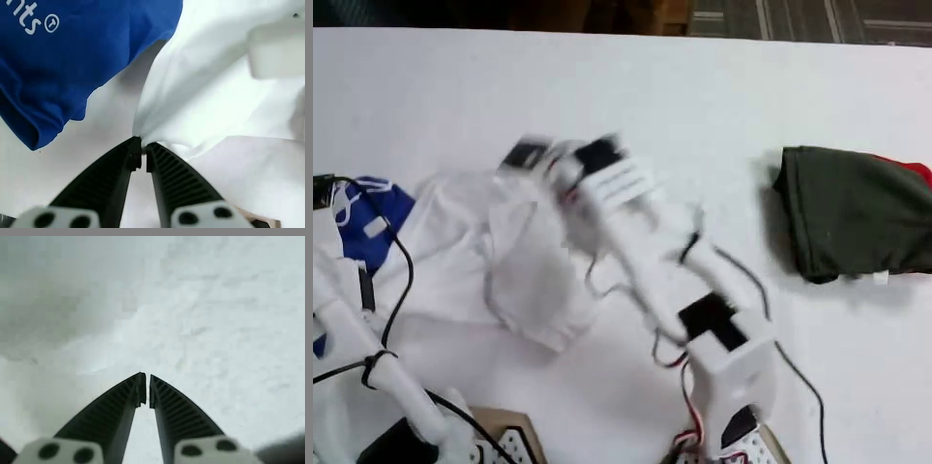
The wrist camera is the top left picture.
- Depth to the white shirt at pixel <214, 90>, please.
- 0.162 m
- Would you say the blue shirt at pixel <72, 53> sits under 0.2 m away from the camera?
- yes
